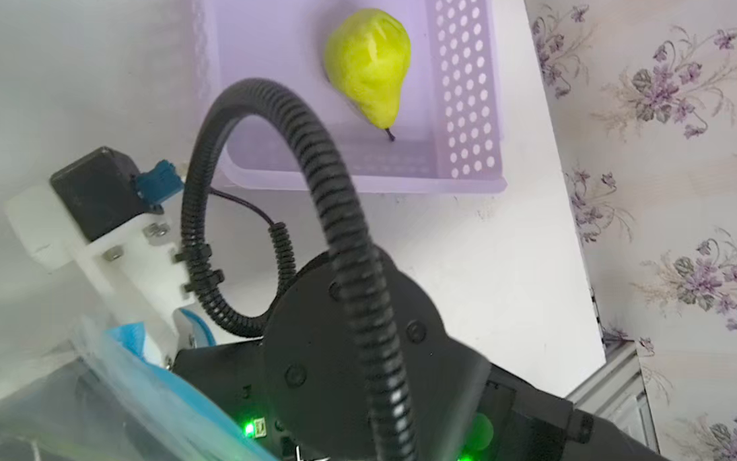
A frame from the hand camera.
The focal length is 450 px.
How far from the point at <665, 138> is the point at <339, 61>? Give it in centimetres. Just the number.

44

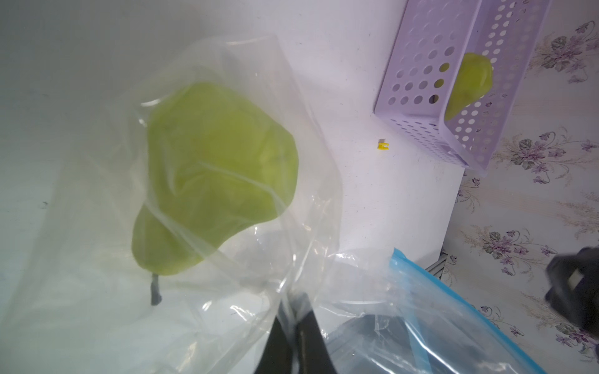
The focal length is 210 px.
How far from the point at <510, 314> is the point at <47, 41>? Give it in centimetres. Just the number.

92

